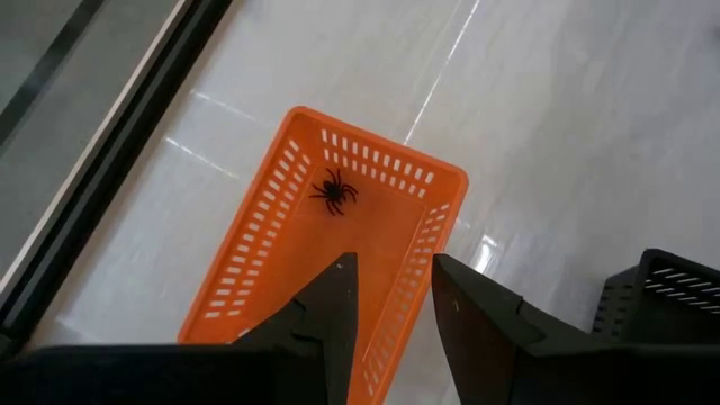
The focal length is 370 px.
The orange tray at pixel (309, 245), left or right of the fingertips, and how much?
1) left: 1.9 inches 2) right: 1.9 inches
1

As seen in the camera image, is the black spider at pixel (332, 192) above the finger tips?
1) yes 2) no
1

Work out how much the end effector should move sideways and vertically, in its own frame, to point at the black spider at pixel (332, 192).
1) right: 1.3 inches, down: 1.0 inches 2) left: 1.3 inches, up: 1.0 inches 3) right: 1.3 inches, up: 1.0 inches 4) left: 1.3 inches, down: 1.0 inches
4

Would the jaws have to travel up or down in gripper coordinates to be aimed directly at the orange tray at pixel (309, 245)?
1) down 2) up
1

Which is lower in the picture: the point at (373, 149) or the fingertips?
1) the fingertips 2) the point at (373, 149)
1

